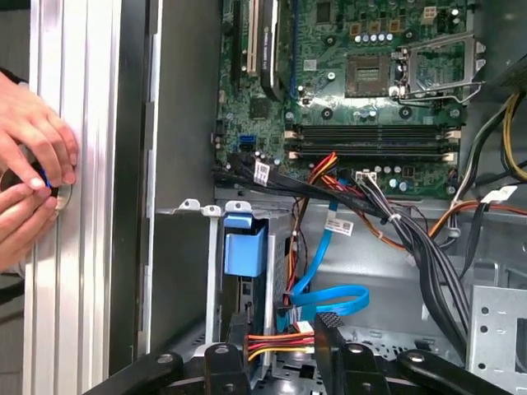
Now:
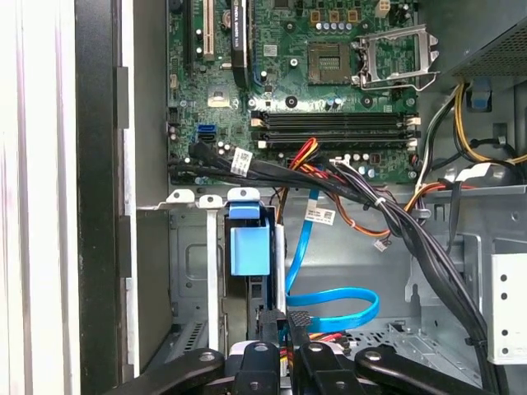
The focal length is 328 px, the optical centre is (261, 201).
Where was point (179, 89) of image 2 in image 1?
[226, 103]
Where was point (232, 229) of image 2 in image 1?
[228, 235]
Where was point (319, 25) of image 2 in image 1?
[358, 38]
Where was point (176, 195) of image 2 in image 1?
[186, 203]
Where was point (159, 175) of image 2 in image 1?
[203, 179]
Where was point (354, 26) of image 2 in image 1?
[397, 36]
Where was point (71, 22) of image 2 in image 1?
[116, 69]
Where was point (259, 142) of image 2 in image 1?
[290, 153]
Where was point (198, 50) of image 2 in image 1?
[243, 68]
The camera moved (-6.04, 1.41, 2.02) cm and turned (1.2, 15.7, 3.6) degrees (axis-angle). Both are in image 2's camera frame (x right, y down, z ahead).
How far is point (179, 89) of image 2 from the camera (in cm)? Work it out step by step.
In image 1: (226, 103)
Lens distortion: small
Corrected for the turn = (226, 103) rotated by (-1.2, -15.7, -3.6) degrees = (124, 109)
Shift in x = 124 - 179 = -55 px
Pixels from centre = 124 - 261 = -137 px
Depth = (focal length * move right - pixels from centre * move ahead) / shift = (328 * (-6.04) - (-137) * 2.02) / (-55) = (-1981.12 - (-276.74)) / (-55) = -1704.38 / (-55) = 31.0 cm
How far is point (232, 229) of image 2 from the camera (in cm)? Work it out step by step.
In image 1: (228, 235)
Lens distortion: small
Corrected for the turn = (228, 235) rotated by (-1.2, -15.7, -3.6) degrees = (135, 250)
Shift in x = 135 - 232 = -97 px
Pixels from centre = 135 - 261 = -126 px
Depth = (focal length * move right - pixels from centre * move ahead) / shift = (328 * (-6.04) - (-126) * 2.02) / (-97) = (-1981.12 - (-254.52)) / (-97) = -1726.6 / (-97) = 17.8 cm
